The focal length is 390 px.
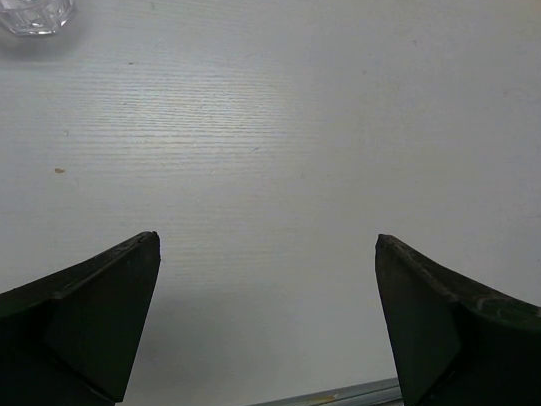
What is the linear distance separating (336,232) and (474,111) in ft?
0.69

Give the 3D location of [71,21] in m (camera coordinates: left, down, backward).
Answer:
(0.154, -0.141, -0.304)

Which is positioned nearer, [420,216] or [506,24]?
[420,216]

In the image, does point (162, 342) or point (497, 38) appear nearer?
point (162, 342)

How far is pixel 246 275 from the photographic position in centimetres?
34.7

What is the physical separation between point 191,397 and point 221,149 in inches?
8.37

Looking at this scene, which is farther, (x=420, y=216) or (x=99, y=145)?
(x=420, y=216)

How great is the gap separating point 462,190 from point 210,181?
26.9 centimetres

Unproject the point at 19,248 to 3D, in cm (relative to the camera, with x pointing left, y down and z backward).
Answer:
(18.8, 3.4, -29.6)

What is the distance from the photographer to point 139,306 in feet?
0.43

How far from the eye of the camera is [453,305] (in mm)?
81

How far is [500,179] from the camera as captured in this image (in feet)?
1.41

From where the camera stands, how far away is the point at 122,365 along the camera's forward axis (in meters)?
0.12

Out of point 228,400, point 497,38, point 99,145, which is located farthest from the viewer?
point 497,38

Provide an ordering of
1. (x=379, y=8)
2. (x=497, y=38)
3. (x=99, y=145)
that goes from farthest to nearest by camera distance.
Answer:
(x=497, y=38) → (x=379, y=8) → (x=99, y=145)

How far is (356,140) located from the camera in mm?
377

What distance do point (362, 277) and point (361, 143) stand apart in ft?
0.43

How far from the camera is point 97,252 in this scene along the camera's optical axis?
12.27 inches

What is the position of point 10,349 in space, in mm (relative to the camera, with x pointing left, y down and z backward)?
(46, 26, -70)

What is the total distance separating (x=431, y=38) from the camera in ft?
1.31

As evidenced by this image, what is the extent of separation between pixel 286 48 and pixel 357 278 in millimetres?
226

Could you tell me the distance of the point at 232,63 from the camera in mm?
341
